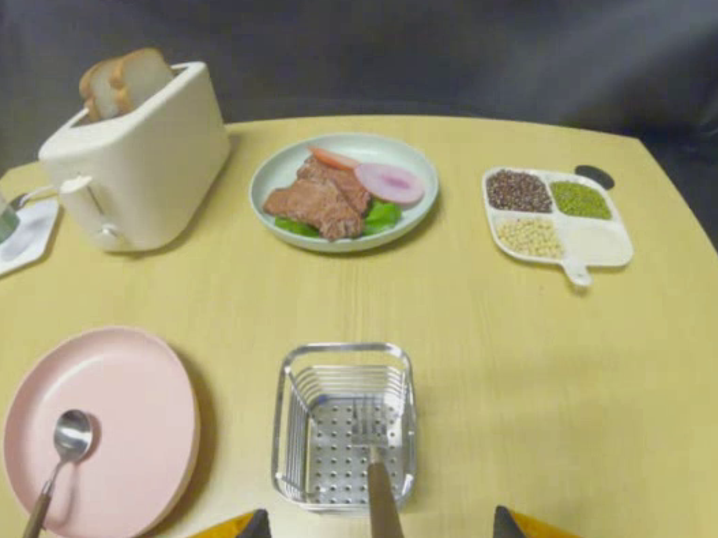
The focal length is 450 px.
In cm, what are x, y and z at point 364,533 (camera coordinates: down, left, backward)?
(21.0, 0.0, -26.1)

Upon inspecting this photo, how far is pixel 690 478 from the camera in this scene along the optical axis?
0.259m

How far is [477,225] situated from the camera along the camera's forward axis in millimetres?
476

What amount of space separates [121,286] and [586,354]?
0.476m

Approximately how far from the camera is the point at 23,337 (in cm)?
40.1

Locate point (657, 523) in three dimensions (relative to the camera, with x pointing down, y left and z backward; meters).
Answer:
(0.219, -0.236, -0.236)

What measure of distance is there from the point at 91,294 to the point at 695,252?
0.716 metres

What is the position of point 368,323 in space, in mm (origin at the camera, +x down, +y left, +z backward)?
(55, -8, -391)

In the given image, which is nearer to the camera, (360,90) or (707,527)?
(707,527)

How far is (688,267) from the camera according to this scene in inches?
16.83

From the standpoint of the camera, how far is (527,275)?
0.422 metres

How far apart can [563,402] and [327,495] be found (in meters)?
0.208

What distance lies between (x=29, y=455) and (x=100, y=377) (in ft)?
0.381

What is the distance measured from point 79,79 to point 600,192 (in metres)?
0.885

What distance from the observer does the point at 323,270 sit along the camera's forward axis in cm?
43.9

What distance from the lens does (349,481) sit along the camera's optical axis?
279 mm

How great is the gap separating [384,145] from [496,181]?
0.487 feet

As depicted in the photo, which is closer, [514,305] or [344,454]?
[344,454]

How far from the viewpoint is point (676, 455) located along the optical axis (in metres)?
0.276

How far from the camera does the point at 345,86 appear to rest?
695 mm
